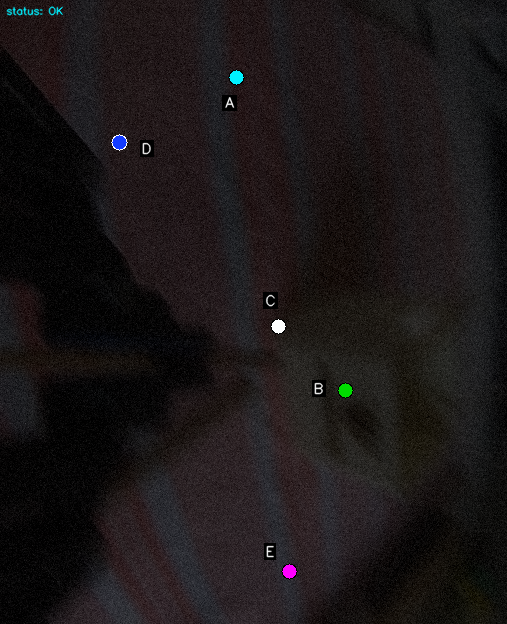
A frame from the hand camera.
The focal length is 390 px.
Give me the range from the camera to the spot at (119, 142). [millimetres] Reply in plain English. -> It's 243 mm away.
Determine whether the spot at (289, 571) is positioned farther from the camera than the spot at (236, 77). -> Yes.
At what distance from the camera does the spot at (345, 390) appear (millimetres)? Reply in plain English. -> Maybe 299 mm.
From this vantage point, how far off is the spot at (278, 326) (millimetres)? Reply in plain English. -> I'd say 351 mm.
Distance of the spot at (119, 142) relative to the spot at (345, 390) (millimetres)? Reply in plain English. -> My estimate is 254 mm.
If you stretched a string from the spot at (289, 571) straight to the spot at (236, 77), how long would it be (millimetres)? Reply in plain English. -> Estimated: 527 mm.
